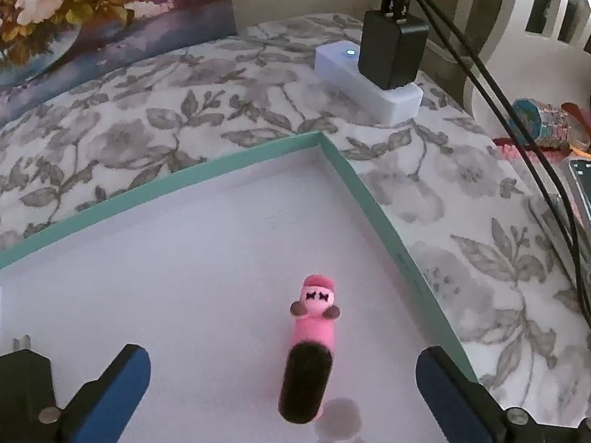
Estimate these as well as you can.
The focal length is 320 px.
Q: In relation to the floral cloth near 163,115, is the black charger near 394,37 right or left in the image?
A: right
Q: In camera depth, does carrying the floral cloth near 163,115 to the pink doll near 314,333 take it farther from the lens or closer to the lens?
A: closer
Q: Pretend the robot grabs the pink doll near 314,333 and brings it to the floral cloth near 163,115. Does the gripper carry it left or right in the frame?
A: left
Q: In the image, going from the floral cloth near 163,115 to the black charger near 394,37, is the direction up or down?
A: up
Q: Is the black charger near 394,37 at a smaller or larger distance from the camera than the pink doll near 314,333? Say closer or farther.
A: farther
